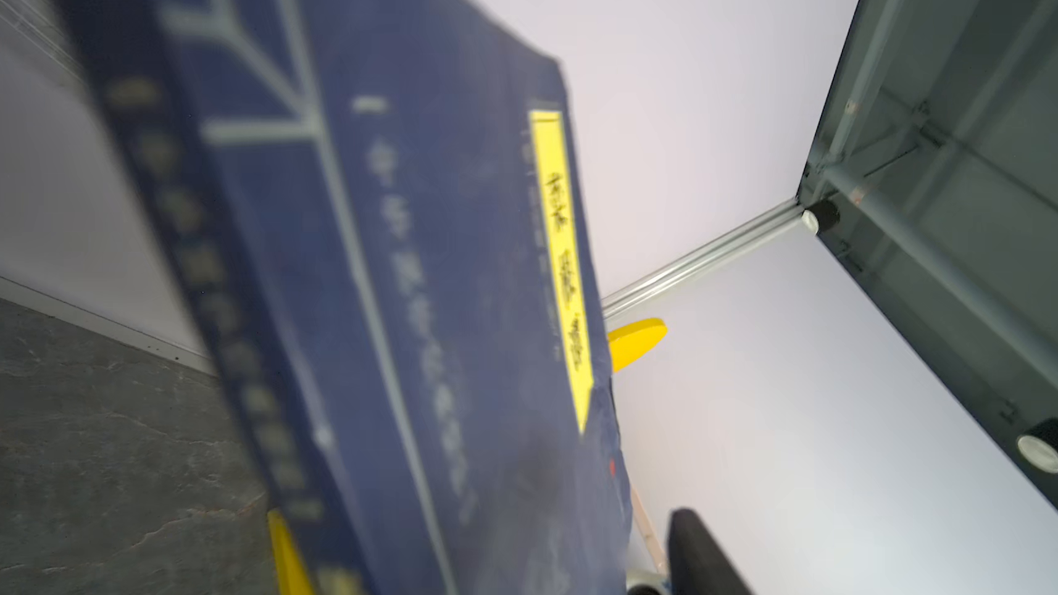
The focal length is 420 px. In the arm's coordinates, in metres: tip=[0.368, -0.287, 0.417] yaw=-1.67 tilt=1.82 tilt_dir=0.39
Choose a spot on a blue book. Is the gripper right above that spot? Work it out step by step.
Blue book: at (341, 127)
Going straight down, the gripper lands: below the picture
Error right in the picture: about -0.067 m
Error up in the picture: about -0.056 m, ignoring height (the point only appears above the landing spot because of the viewpoint)
Picture right, in the arm's axes = (cos(yaw), sin(yaw)) = (cos(-1.67), sin(-1.67)) = (-0.099, -0.995)
Picture up, in the arm's axes = (-sin(yaw), cos(yaw)) = (0.995, -0.099)
Move = error right * picture right + error up * picture up = -0.067 * (-0.099, -0.995) + (-0.056) * (0.995, -0.099) = (-0.049, 0.072) m
Target = tip + move = (0.368, -0.287) + (-0.049, 0.072) = (0.319, -0.215) m
Length of the move = sqrt((-0.049)^2 + 0.072^2) = 0.087 m
Lined up (within 0.02 m)? 0.087 >= 0.02, so no
